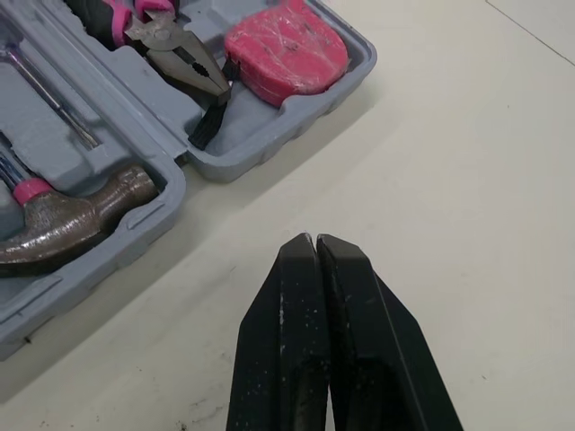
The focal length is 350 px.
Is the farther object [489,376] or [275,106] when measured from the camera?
[275,106]

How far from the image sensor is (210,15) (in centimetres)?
18.5

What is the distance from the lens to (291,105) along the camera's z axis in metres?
0.163

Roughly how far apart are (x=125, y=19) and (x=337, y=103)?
0.363 ft

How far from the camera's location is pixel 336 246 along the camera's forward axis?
0.084 meters

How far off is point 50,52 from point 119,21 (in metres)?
0.034

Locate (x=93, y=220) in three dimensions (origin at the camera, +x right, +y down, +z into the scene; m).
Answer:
(-0.072, 0.001, 0.129)

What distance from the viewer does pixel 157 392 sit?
5.06 inches

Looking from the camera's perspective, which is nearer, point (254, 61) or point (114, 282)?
point (114, 282)

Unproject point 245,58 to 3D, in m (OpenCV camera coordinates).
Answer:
(-0.020, -0.077, 0.168)

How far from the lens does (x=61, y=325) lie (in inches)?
5.09

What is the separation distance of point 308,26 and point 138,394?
7.29 inches

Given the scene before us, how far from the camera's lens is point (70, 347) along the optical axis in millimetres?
128

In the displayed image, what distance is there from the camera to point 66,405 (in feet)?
0.400

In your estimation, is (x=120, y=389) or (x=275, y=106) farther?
(x=275, y=106)

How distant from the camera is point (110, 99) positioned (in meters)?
0.149

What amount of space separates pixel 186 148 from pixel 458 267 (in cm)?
13.5
